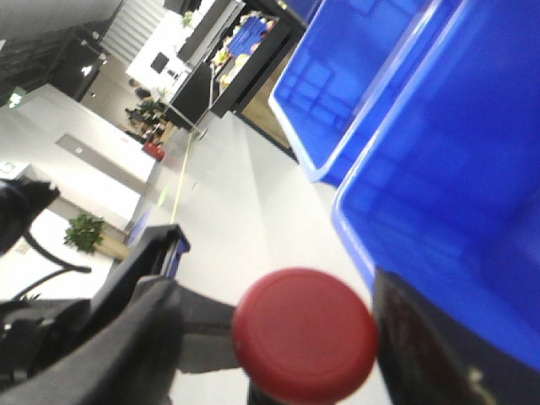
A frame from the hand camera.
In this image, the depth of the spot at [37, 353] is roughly 14 centimeters.
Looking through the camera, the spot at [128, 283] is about 18 centimeters away.
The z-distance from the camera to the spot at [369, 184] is 35 centimeters.
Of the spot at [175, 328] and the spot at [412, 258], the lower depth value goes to the spot at [175, 328].
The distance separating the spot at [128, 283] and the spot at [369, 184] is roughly 23 centimeters.
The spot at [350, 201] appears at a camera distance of 36 centimeters.
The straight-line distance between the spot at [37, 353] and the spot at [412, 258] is 28 centimeters.
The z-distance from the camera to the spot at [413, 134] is 34 centimeters.
